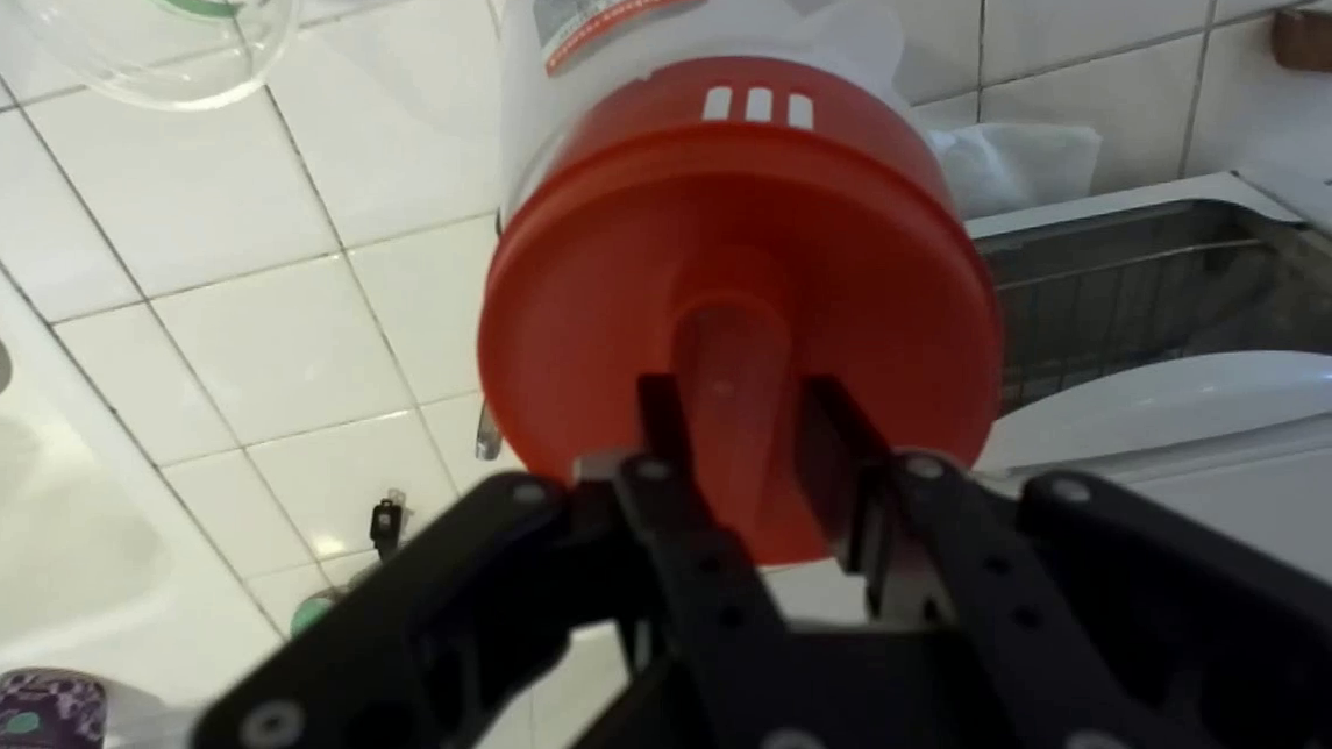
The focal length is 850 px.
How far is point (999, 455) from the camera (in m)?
0.30
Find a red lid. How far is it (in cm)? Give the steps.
Location: (734, 252)
Edge pixels: (522, 208), (997, 399)
Apparent span = √((997 - 522)² + (399 - 208)²) = 512 px
Physical span ≈ 10.6 cm
Depth = focal length × physical span / apparent span = 850 × 10.6 / 512 = 17.6 cm
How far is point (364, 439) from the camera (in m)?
0.53
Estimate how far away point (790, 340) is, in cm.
16.0
